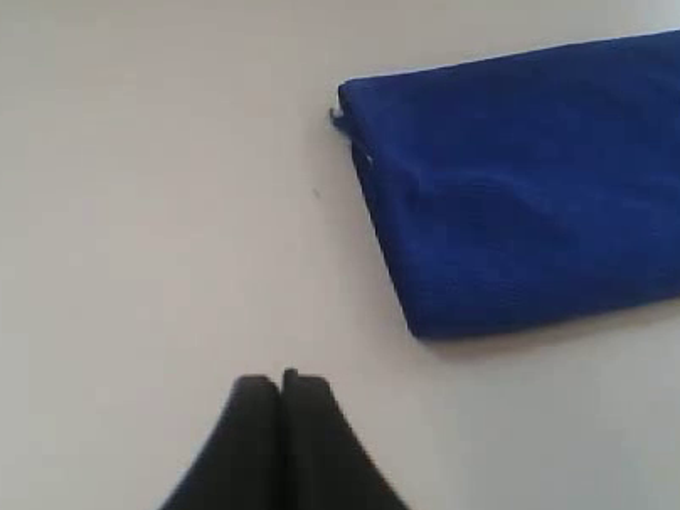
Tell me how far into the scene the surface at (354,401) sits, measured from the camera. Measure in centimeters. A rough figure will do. roughly 39 cm
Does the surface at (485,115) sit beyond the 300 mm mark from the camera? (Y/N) Y
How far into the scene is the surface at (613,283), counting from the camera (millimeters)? roughly 425 mm
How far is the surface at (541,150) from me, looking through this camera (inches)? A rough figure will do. roughly 19 in
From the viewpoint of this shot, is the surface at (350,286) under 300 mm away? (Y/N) N
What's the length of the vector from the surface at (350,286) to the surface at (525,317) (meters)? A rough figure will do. roughly 0.09 m
